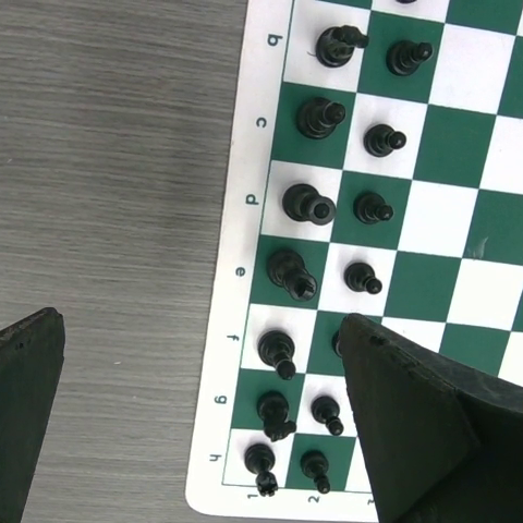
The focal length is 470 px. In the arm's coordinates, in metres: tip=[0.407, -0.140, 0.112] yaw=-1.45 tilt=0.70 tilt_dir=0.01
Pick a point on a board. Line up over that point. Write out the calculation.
Board: at (518, 255)
Where the gripper would land: (185, 266)
Offset right in the picture ≈ 0.179 m
Offset up in the picture ≈ 0.004 m
Picture right, in the arm's axes = (cos(yaw), sin(yaw)) = (cos(-1.45), sin(-1.45)) = (0.121, -0.993)
Picture up, in the arm's axes = (-sin(yaw), cos(yaw)) = (0.993, 0.121)
Move = offset right × picture right + offset up × picture up = 0.179 × (0.121, -0.993) + 0.004 × (0.993, 0.121) = (0.026, -0.177) m
New position = tip + move = (0.407, -0.140) + (0.026, -0.177) = (0.433, -0.317) m
Distance to move = √(0.026² + (-0.177)²) = 0.179 m
Lined up before moving (within 0.02 m)? 0.179 ≥ 0.02, so no
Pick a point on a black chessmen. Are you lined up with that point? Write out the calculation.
Black chessmen: at (344, 38)
Where the gripper would land: (185, 266)
Offset right in the picture ≈ 0.066 m
Offset up in the picture ≈ 0.103 m
Picture right, in the arm's axes = (cos(yaw), sin(yaw)) = (cos(-1.45), sin(-1.45)) = (0.121, -0.993)
Picture up, in the arm's axes = (-sin(yaw), cos(yaw)) = (0.993, 0.121)
Move = offset right × picture right + offset up × picture up = 0.066 × (0.121, -0.993) + 0.103 × (0.993, 0.121) = (0.110, -0.053) m
New position = tip + move = (0.407, -0.140) + (0.110, -0.053) = (0.517, -0.193) m
Distance to move = √(0.110² + (-0.053)²) = 0.122 m
Lined up (within 0.02 m)? 0.122 ≥ 0.02, so no
